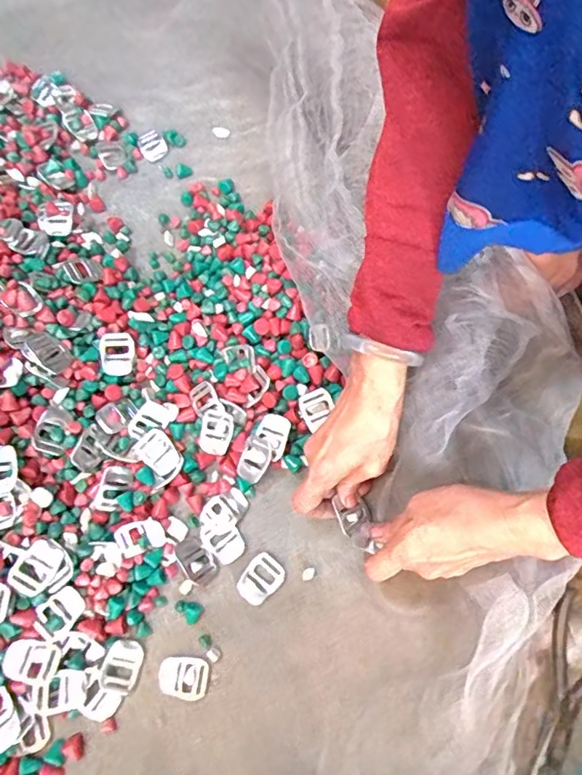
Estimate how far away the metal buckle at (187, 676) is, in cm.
42.7
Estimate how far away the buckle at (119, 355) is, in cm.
48.7
